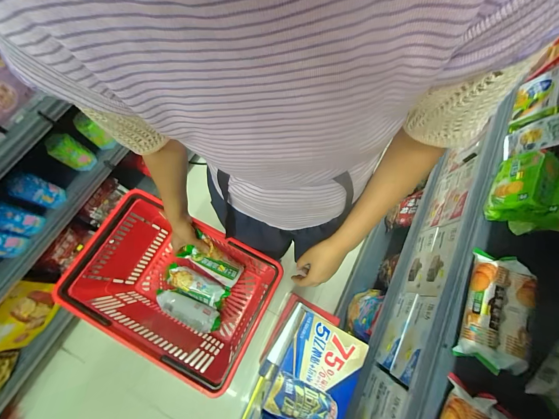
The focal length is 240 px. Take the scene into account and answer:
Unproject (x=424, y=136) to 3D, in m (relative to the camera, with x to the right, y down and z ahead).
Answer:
(0.178, -0.089, 0.297)

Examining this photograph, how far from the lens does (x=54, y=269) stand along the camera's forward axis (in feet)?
3.14

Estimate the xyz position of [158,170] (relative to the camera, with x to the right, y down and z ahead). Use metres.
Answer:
(-0.229, -0.075, 0.460)

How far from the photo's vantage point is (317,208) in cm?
38.2

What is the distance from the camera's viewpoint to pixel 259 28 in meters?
0.16

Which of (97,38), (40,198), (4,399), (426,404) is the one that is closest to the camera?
(97,38)

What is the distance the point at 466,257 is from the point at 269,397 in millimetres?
610

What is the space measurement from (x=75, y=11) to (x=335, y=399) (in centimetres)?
84.1

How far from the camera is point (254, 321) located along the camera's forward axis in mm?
571

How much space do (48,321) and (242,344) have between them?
953mm

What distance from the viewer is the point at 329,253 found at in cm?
43.6

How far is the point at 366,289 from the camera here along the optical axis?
41.99 inches

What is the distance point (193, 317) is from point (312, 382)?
37.5cm

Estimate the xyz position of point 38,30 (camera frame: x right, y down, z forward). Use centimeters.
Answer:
(-15.6, -11.6, 15.8)

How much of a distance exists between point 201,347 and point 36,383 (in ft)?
3.09

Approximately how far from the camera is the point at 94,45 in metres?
0.17

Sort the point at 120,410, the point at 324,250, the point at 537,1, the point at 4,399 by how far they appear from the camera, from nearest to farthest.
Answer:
the point at 537,1 < the point at 324,250 < the point at 4,399 < the point at 120,410

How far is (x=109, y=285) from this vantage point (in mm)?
682

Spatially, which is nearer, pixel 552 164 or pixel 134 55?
pixel 134 55

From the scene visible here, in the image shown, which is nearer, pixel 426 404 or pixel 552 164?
pixel 426 404

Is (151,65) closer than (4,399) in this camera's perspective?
Yes

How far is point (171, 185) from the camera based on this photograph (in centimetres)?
50.0

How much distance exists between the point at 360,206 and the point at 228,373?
455mm
